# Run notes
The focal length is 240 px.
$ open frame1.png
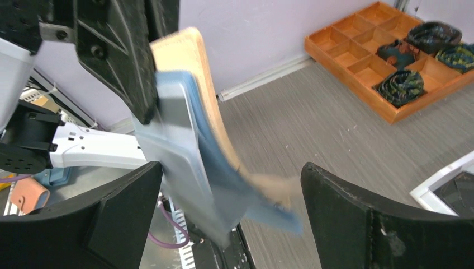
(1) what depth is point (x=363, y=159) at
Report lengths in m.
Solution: 0.519 meters
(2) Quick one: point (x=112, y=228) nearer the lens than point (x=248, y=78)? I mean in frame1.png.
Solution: yes
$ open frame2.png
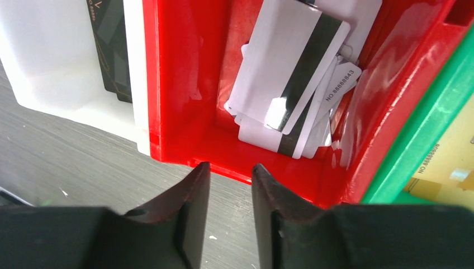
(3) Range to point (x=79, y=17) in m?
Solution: 0.192 meters
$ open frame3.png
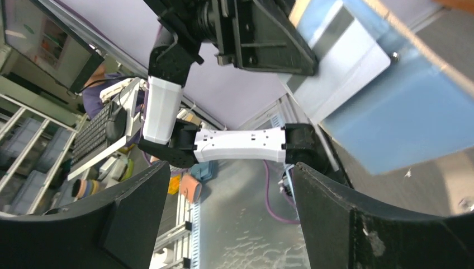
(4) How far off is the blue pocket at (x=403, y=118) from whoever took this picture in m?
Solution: 0.149 meters
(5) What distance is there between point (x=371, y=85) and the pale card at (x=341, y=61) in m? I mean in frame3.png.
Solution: 0.026 meters
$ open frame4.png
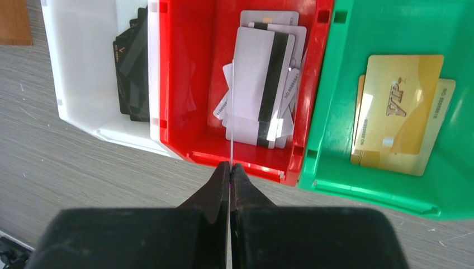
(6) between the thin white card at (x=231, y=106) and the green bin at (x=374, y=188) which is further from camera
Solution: the thin white card
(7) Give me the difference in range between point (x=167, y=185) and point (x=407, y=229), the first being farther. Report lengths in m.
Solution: 0.084 meters
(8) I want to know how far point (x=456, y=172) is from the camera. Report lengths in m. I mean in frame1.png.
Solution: 0.429 meters
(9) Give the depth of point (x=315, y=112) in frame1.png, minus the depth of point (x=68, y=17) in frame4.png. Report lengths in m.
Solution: 0.391 meters
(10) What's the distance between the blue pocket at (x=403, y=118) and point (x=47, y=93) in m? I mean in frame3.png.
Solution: 4.700 meters
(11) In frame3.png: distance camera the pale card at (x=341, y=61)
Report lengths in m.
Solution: 0.165 meters
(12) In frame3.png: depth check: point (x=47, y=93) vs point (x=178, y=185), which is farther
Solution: point (x=47, y=93)
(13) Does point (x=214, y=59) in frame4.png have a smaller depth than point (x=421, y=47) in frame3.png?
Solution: no
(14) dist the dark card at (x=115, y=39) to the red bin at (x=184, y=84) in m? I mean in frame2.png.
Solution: 0.101 meters
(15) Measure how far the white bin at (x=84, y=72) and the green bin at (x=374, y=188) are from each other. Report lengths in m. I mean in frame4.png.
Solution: 0.299 meters
